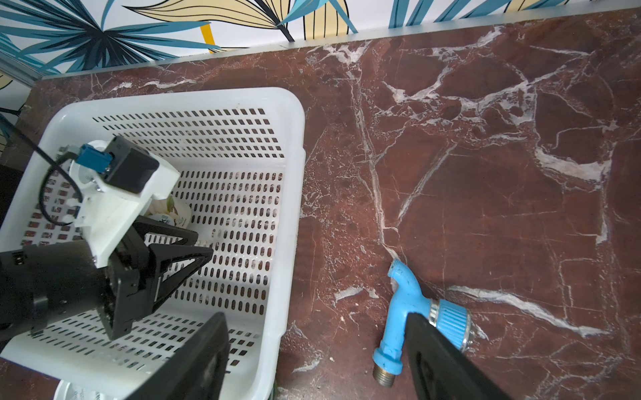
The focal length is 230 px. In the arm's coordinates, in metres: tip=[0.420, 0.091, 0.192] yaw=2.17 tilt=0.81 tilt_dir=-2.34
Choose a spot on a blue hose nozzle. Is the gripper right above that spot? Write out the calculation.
Blue hose nozzle: at (399, 304)
Spot straight below the gripper: (347, 296)
Offset right in the image ~ 0.053 m
Offset up in the image ~ -0.005 m
Image right, in the arm's axes = (cos(yaw), sin(yaw)) = (cos(2.17), sin(2.17)) = (-0.564, 0.826)
Image up, in the arm's axes = (-sin(yaw), cos(yaw)) = (-0.826, -0.564)
Move = offset right * image right + offset up * image up = 0.053 * (-0.564, 0.826) + (-0.005) * (-0.826, -0.564) = (-0.026, 0.047) m
New position = tip + move = (0.420, 0.091) + (-0.026, 0.047) = (0.394, 0.138) m
Distance to move = sqrt((-0.026)**2 + 0.047**2) = 0.054 m
Lined up (within 0.02 m)? 0.054 >= 0.02, so no
